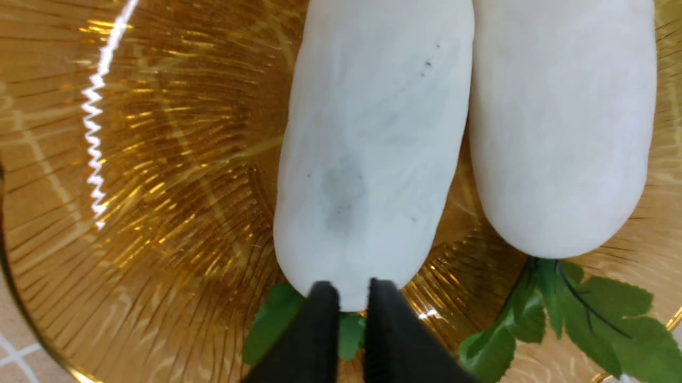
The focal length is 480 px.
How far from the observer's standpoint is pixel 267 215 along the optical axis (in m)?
0.184

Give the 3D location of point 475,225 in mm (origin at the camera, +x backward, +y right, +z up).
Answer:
(-199, 54, -11)

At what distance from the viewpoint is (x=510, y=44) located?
14.0cm

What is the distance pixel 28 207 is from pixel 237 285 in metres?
0.076

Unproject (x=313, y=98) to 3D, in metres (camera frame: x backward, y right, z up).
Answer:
(-0.137, -0.009, 0.028)

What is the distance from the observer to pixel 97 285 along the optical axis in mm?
159

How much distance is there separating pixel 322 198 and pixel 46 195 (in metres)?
0.083

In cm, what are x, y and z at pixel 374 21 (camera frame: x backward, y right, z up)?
(-12.8, 0.8, 4.7)

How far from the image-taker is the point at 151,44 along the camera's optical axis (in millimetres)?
156

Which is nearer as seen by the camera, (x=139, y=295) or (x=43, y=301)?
(x=43, y=301)

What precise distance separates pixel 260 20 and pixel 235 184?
0.059 metres

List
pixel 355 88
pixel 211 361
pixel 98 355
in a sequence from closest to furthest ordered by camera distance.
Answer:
pixel 355 88, pixel 98 355, pixel 211 361

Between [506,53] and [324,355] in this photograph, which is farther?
[506,53]

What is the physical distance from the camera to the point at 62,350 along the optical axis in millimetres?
148

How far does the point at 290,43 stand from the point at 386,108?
59mm

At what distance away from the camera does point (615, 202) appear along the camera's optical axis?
152 millimetres

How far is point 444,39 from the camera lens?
129 mm

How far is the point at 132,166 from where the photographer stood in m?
0.166

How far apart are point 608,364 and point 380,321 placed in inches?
4.47

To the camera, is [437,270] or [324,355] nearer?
[324,355]

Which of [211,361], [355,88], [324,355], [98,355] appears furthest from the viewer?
[211,361]

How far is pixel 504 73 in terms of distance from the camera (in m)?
0.143

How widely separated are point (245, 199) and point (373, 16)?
0.085 meters
